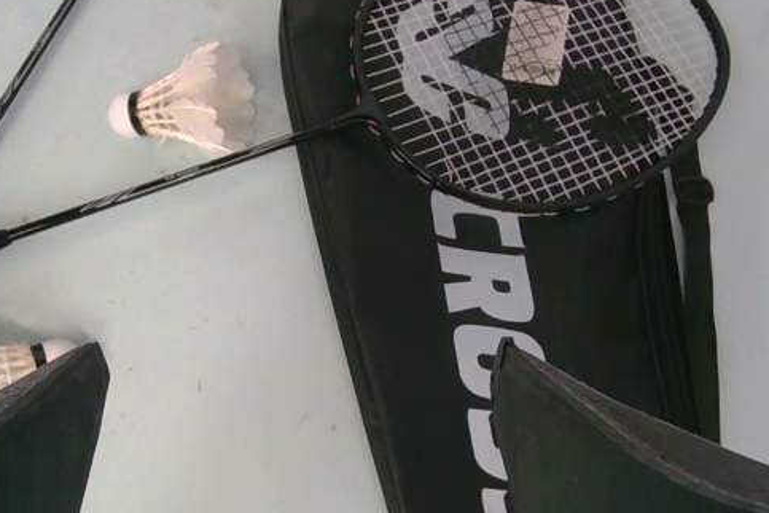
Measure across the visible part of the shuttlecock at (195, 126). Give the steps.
Actual size ≈ 5.1 cm
Opposite edges: (166, 76), (212, 155)
Size in pixels = √((212 - 166)² + (155 - 76)²) = 91 px
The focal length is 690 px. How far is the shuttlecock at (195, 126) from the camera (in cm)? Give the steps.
Depth = focal length · actual size / size in pixels = 690 · 5.1 / 91 = 38.7 cm
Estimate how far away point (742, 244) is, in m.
0.408
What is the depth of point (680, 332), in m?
0.383
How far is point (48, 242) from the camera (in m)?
0.397
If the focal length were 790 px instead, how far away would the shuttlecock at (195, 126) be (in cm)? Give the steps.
Depth = focal length · actual size / size in pixels = 790 · 5.1 / 91 = 44.3 cm
